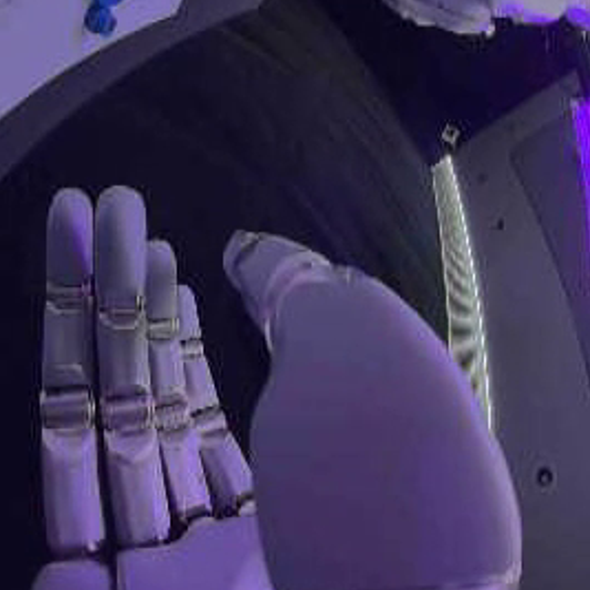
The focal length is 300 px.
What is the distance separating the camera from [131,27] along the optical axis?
9.53 inches

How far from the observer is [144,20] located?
0.257 m

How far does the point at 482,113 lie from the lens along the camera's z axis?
2224 mm

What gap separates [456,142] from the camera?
250.1cm

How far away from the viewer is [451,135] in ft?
8.180

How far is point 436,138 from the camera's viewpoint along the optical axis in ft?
8.384

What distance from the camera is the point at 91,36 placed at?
19.4 centimetres
